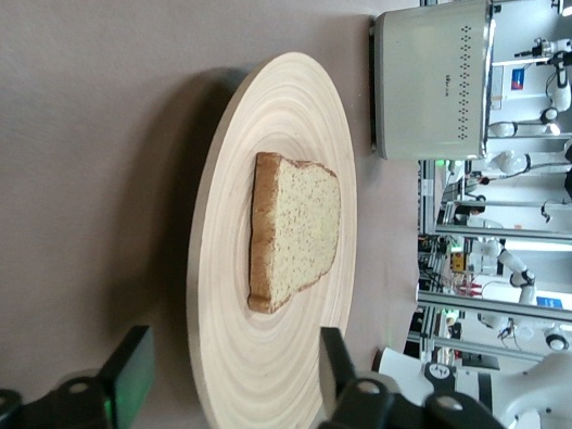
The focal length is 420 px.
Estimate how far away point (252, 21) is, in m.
0.333
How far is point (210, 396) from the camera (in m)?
0.222
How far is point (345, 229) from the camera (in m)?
0.459
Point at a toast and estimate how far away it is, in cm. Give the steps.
Position in the image: (296, 227)
Edge pixels: (289, 298), (299, 161)
Apparent size = √((299 − 289)² + (298 − 161)²) = 137 px
Real size ≈ 10.9 cm
Distance from the camera = focal length × real size / apparent size = 420 × 10.9 / 137 = 33.4 cm
